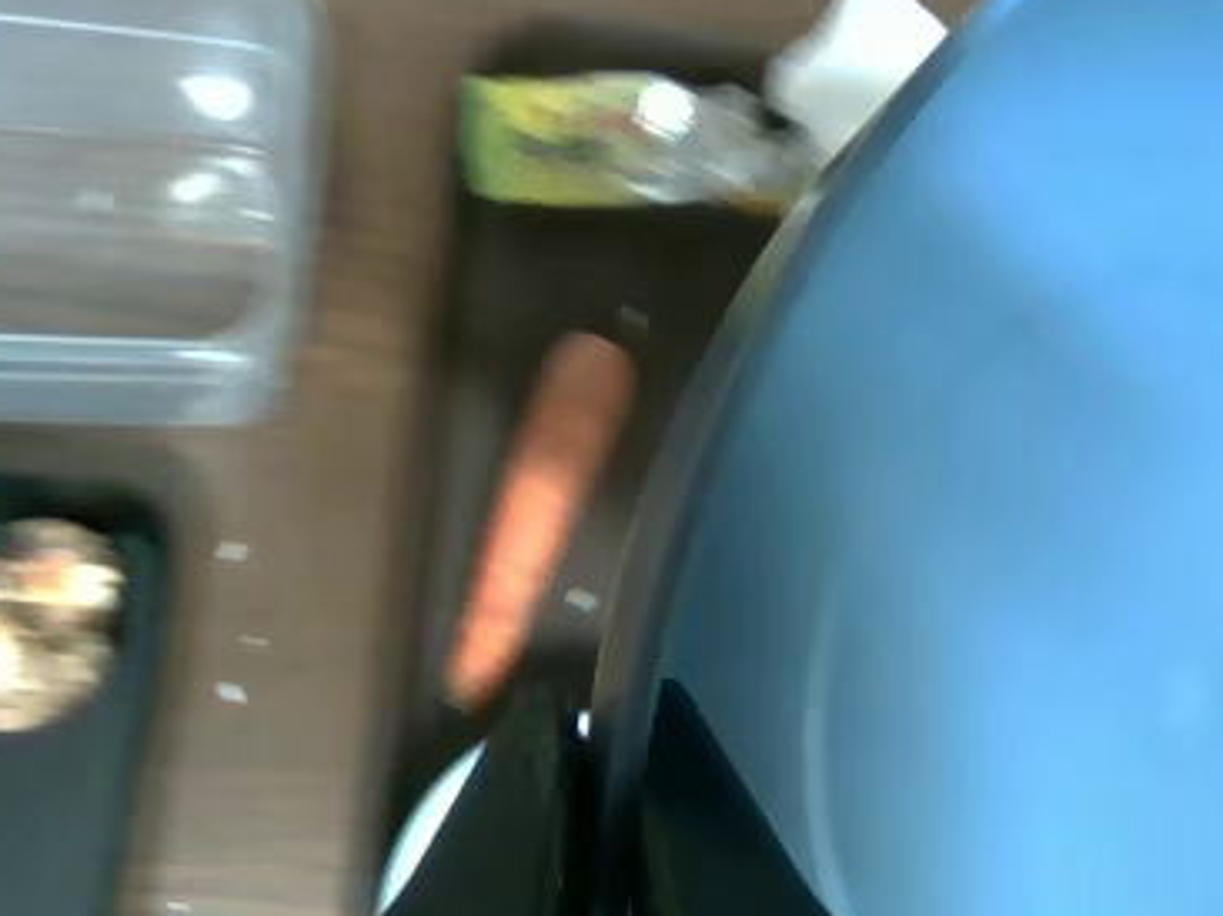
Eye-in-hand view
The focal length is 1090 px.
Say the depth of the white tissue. 46.4 cm
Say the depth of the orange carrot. 38.8 cm
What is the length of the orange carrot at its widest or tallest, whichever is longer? 13.4 cm
